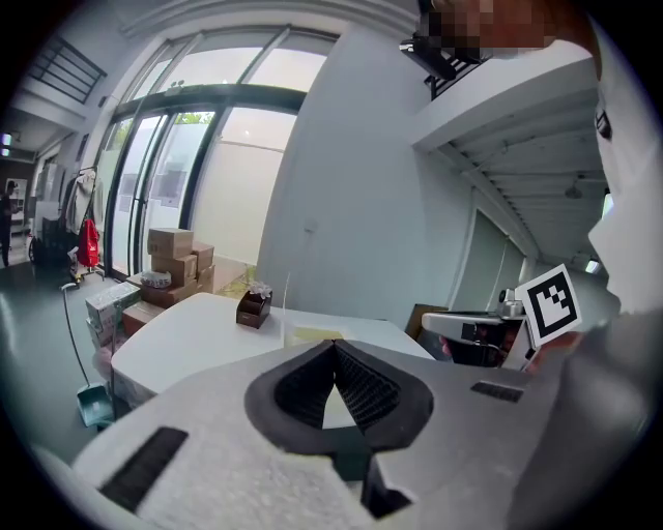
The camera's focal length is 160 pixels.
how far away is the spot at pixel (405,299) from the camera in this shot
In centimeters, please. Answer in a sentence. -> The estimated depth of the spot at pixel (405,299) from the camera is 157.6 centimeters.
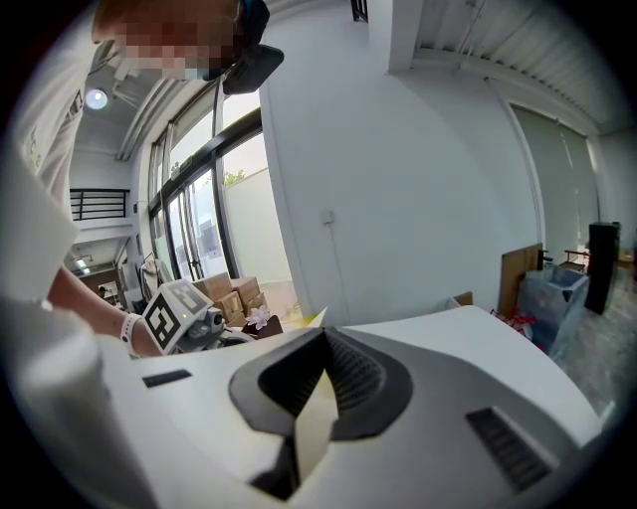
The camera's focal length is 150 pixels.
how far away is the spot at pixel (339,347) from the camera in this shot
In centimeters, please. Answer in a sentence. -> The estimated depth of the spot at pixel (339,347) from the camera is 8.6 centimeters.
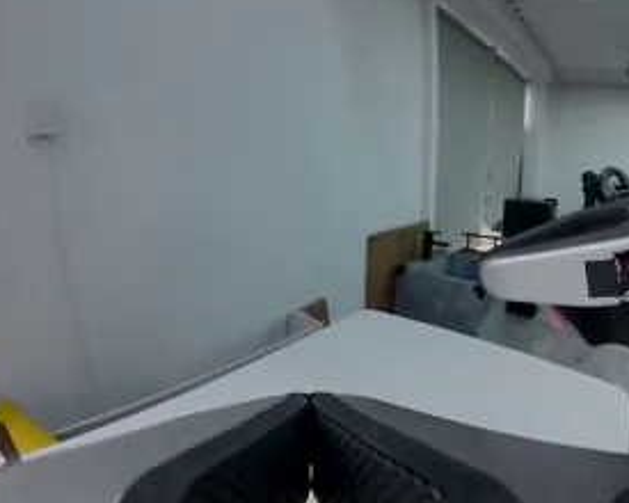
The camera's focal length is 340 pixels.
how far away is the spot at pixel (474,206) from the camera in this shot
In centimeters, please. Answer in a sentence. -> The estimated depth of the spot at pixel (474,206) from the camera is 314.9 centimeters.
